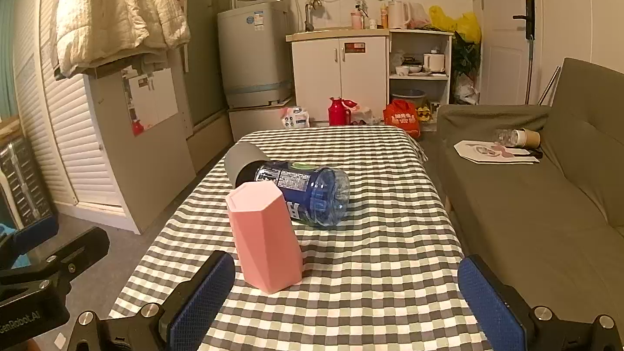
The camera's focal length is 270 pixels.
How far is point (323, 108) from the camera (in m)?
2.009
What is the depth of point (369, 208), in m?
0.349
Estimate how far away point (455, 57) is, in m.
1.849
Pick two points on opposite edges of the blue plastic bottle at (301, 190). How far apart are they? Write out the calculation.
True span ~ 6.7 cm
Edges: (296, 219), (306, 165)
Apparent span = sqrt((306 - 296)**2 + (219 - 165)**2) = 55 px
